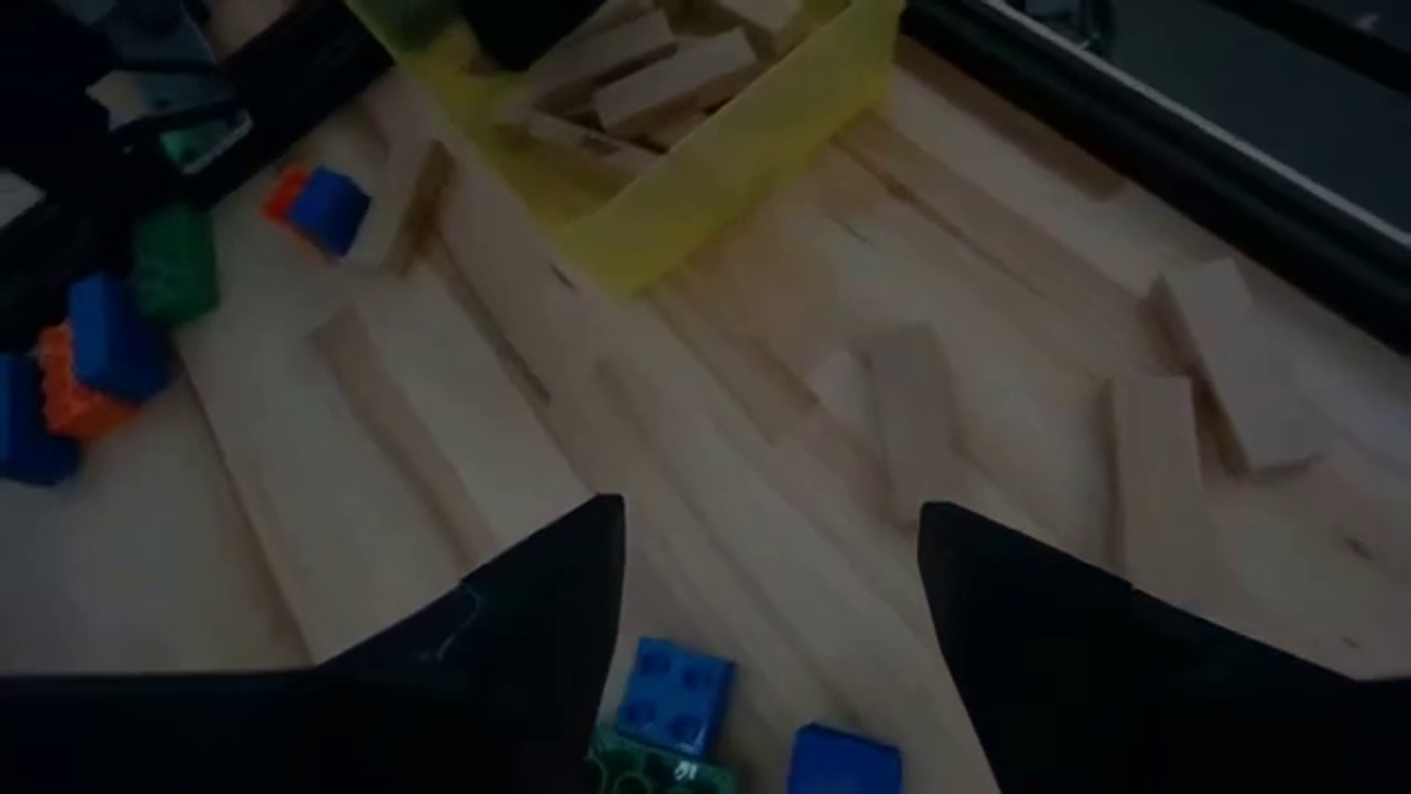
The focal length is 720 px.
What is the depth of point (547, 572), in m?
0.078
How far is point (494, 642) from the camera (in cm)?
6.2
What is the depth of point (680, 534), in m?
0.282
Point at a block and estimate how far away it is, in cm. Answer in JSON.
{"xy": [841, 762], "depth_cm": 21.2}
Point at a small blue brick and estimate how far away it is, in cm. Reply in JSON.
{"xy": [677, 684], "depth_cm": 24.3}
